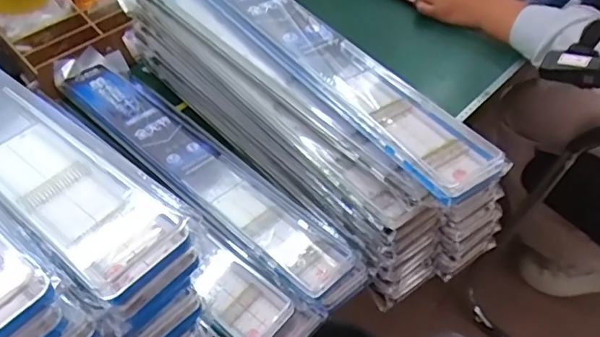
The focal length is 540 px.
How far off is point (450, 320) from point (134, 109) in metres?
0.81

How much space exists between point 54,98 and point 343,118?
409mm

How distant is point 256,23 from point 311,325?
0.899 ft

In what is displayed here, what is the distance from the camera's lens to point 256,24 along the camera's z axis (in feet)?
1.64

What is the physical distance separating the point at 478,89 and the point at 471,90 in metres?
0.01

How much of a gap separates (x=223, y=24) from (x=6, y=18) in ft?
1.05

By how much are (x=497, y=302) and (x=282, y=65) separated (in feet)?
3.14

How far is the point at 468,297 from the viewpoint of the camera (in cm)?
112.2

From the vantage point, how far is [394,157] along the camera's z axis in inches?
15.39

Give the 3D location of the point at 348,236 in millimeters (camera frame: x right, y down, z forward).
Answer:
(42, 59, 470)

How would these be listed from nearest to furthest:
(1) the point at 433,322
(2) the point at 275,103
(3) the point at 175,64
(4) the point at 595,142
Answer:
(2) the point at 275,103, (3) the point at 175,64, (4) the point at 595,142, (1) the point at 433,322

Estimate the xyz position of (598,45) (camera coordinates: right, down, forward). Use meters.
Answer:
(0.343, -0.141, 0.621)

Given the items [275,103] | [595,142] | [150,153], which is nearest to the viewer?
[275,103]

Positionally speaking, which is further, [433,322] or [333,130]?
[433,322]

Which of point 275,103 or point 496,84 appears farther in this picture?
point 496,84

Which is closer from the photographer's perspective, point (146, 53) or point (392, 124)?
point (392, 124)

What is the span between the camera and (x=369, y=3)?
2.756 ft

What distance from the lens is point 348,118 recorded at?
0.43m

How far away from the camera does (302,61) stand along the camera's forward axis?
17.94 inches

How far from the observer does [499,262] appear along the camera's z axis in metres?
1.18

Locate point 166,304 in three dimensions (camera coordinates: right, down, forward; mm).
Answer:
(-78, 79, 315)

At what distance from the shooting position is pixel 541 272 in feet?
3.69

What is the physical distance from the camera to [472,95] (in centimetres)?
72.6
